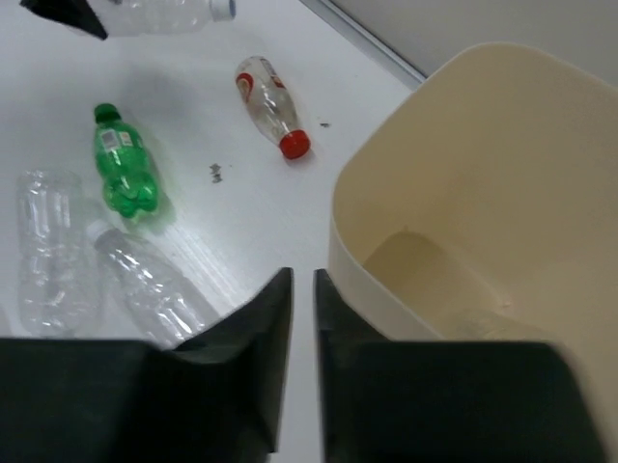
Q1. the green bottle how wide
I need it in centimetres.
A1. That'd be about 5.8 centimeters.

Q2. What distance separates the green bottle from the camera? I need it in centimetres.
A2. Maybe 43.4 centimeters.

